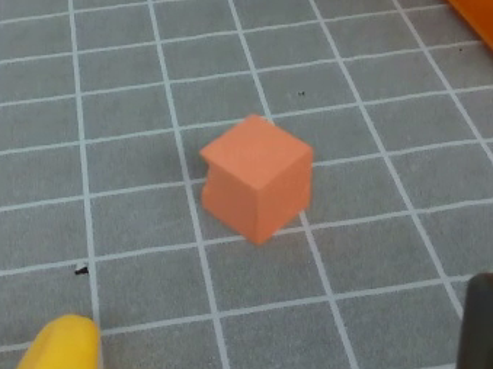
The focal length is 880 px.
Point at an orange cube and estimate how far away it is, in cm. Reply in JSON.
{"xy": [256, 189], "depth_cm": 37.0}
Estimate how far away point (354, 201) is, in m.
0.411
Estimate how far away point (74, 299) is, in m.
0.377
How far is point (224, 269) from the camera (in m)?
0.385
